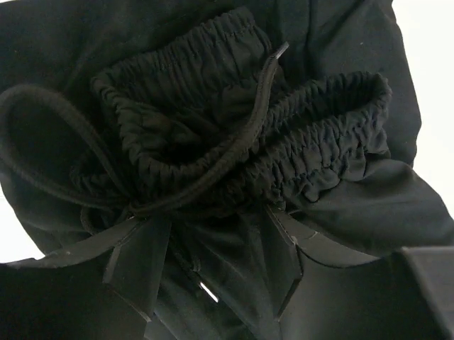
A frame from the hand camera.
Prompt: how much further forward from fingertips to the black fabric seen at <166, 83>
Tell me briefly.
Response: The black fabric seen at <166, 83> is 35 mm ahead.

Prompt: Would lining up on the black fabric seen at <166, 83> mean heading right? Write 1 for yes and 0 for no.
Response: 0

